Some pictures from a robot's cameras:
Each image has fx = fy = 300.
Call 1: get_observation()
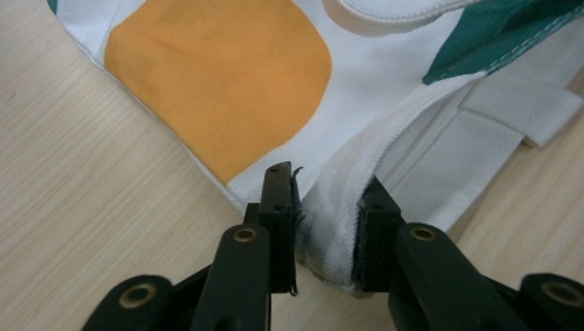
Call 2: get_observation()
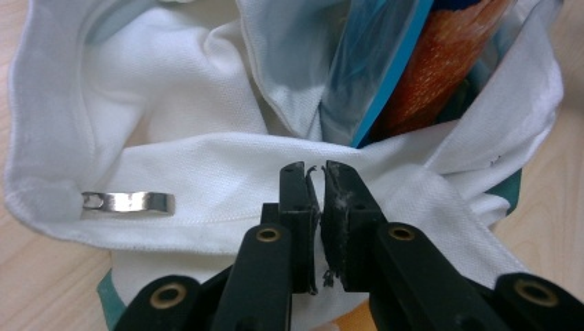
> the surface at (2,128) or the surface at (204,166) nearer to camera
the surface at (204,166)
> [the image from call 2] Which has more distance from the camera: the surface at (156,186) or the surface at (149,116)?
the surface at (149,116)
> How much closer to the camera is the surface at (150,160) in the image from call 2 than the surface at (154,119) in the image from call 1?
67 mm
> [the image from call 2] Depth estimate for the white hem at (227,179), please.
~122 mm
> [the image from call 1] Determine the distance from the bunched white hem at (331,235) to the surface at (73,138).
~205 mm
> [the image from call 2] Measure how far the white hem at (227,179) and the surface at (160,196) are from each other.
~27 mm
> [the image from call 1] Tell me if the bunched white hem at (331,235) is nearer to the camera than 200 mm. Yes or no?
yes
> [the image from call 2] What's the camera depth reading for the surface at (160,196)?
~119 mm
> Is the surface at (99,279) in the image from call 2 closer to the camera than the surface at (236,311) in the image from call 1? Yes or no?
no
